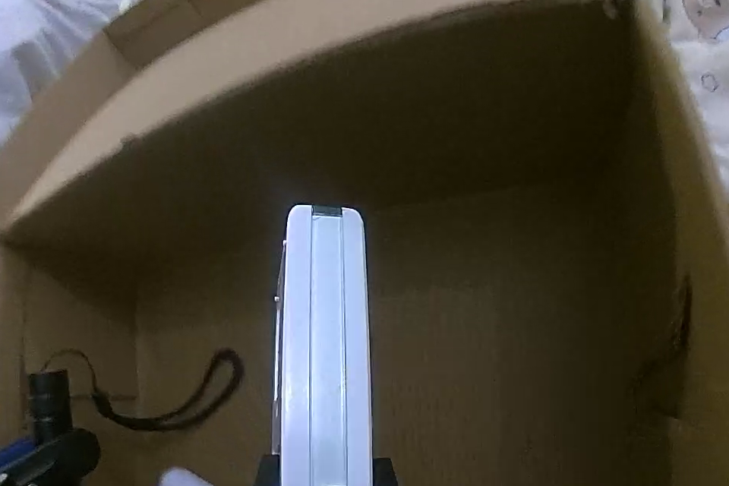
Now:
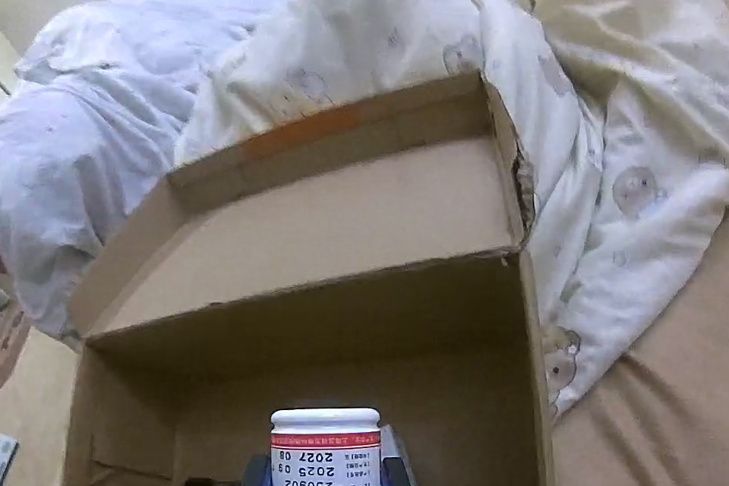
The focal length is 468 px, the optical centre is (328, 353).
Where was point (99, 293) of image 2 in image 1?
[17, 176]
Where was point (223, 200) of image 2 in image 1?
[175, 42]
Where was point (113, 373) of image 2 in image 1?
[42, 271]
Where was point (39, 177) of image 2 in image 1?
out of view
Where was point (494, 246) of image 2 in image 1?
out of view
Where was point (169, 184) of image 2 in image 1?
[107, 38]
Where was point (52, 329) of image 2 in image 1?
hidden
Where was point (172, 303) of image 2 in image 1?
[87, 159]
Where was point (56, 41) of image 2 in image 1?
out of view
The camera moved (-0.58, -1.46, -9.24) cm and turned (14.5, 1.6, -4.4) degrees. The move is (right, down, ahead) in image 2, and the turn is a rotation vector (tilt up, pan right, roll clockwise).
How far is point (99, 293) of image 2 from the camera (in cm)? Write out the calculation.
Same point in image 1: (17, 176)
Lens distortion: too large to triangulate
Depth ≈ 31.5 cm
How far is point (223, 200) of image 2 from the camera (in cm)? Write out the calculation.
Same point in image 1: (175, 42)
Lens distortion: too large to triangulate
Depth ≈ 39.3 cm
